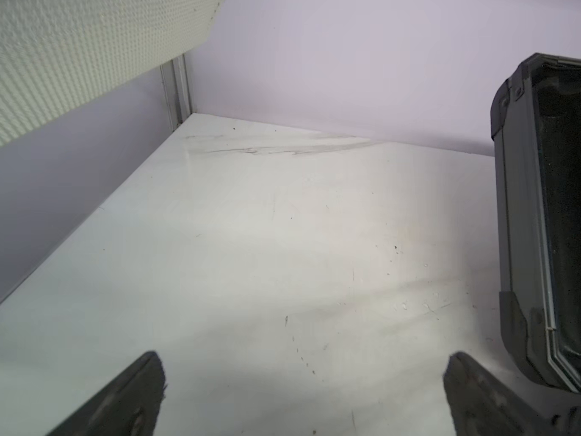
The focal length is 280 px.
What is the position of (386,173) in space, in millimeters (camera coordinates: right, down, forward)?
(130, -57, 375)

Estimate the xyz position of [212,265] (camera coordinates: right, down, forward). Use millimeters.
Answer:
(-67, 38, 257)

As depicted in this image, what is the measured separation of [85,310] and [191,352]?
0.292 feet

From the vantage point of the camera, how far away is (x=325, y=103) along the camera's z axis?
466 millimetres

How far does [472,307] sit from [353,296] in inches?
3.93

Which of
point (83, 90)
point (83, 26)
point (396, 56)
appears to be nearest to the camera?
point (83, 26)

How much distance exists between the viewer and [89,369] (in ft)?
0.640

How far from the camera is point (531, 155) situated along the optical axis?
0.184m

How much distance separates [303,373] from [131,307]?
137 millimetres

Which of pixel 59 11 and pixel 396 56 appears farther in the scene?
pixel 396 56

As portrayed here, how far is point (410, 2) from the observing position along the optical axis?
364 mm

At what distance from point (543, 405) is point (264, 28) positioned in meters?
0.502

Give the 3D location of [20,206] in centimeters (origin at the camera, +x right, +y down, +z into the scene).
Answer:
(-21.6, -1.0, 24.5)

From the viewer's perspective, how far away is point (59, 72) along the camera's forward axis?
0.406 feet

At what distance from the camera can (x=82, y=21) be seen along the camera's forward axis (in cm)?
11.8

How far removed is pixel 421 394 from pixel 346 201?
0.192 m

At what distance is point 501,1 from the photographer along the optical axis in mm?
339

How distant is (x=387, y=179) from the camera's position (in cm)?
36.4

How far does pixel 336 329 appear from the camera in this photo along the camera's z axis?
0.707ft

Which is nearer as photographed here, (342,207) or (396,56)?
(342,207)

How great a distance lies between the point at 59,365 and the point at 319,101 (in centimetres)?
43.0

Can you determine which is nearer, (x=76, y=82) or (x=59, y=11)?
(x=59, y=11)

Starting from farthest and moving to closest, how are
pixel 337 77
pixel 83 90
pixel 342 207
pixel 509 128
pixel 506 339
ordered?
pixel 337 77
pixel 342 207
pixel 509 128
pixel 506 339
pixel 83 90
